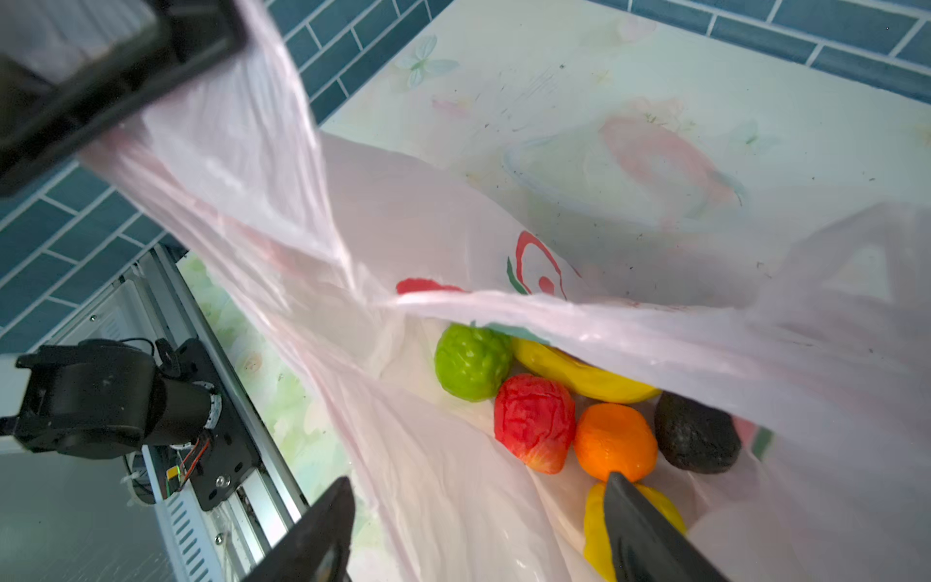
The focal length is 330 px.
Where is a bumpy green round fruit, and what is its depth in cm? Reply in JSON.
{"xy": [473, 350], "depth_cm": 27.8}
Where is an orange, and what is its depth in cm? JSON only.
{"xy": [616, 441], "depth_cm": 24.3}
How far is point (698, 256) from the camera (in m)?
0.34
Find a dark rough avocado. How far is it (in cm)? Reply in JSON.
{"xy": [696, 435], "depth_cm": 23.7}
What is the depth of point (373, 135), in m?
0.52
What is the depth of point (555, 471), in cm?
25.8
